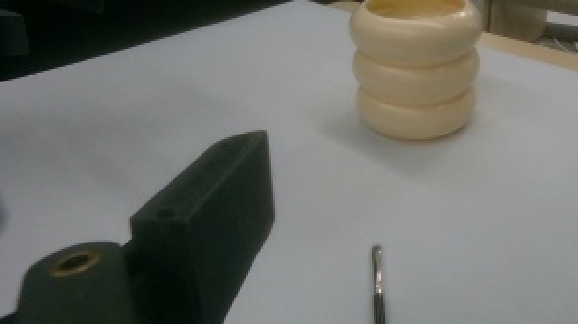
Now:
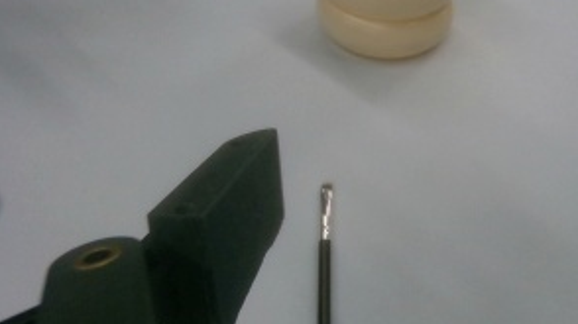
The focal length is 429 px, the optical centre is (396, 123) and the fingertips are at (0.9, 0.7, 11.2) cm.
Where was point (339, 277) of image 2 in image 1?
out of view
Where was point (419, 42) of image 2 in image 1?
[449, 122]
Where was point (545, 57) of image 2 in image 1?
[566, 128]
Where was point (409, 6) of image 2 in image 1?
[437, 91]
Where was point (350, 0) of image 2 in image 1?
[385, 91]
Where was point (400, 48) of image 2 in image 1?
[431, 129]
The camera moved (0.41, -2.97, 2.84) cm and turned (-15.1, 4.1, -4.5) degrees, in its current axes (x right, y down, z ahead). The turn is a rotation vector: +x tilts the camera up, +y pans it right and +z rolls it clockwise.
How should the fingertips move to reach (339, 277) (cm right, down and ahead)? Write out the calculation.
Same point in image 1: out of view, so can't triangulate
Depth by eye ≈ 20.0 cm
Right of the camera = (x - centre x) * depth / focal length = (339 - 396) * 20.0 / 429 = -2.7 cm
Down from the camera = (y - centre y) * depth / focal length = (277 - 123) * 20.0 / 429 = 7.2 cm
Offset = (right, down, depth) - fingertips = (-2.7, 7.2, 20.0) - (0.9, 0.7, 11.2) = (-3.6, 6.5, 8.8) cm
Between the fingers? no
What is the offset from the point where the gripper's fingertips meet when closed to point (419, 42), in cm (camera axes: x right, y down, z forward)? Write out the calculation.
Same point in image 1: (449, 122)
Lens distortion: small
With the camera's turn undone = (449, 122) rotated by (15.1, -4.1, 4.5) degrees = (424, 10)
Parallax in y = 10 - 42 = -32 px
Pixels from centre = 10 - 123 = -113 px
Depth = (focal length * move down - pixels from centre * move ahead) / parallax = (429 * (-2.97) - (-113) * 2.84) / (-32) = (-1274.13 - (-320.92)) / (-32) = -953.21 / (-32) = 29.8 cm
Right of the camera = (x - centre x) * depth / focal length = (419 - 396) * 29.8 / 429 = 1.6 cm
Down from the camera = (y - centre y) * depth / focal length = (42 - 123) * 29.8 / 429 = -5.6 cm
Offset = (right, down, depth) - fingertips = (1.6, -5.6, 29.8) - (0.9, 0.7, 11.2) = (0.7, -6.3, 18.6) cm
Between the fingers? no
